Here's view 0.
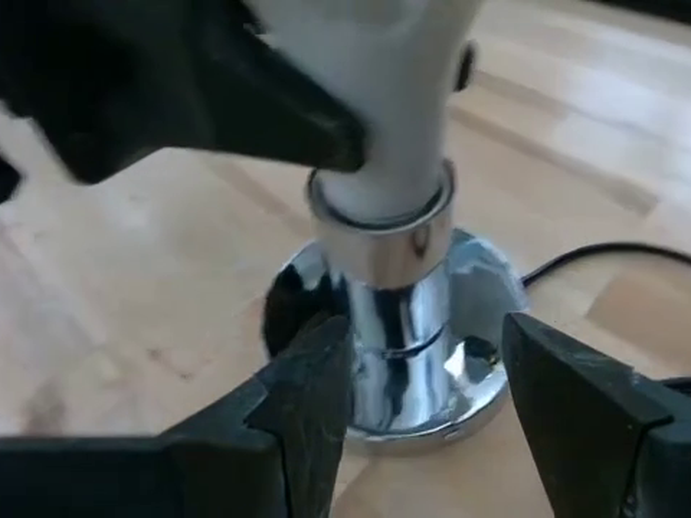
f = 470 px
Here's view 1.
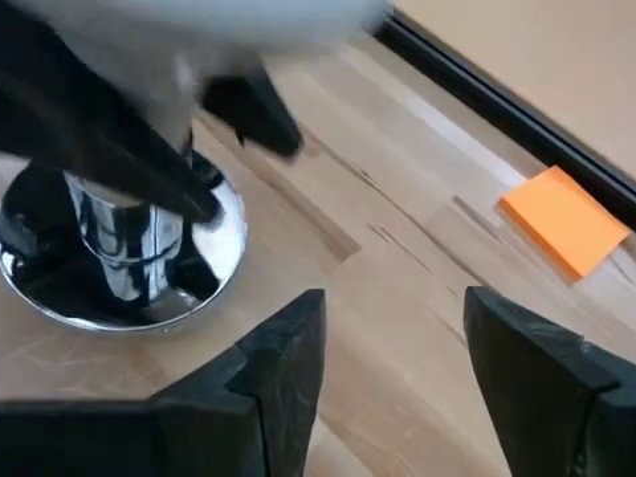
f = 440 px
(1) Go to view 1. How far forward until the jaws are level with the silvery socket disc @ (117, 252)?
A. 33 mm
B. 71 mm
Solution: B.
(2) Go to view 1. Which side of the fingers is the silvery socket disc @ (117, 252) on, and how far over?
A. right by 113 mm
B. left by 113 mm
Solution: B.
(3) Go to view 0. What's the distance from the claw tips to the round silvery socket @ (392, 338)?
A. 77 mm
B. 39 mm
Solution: B.
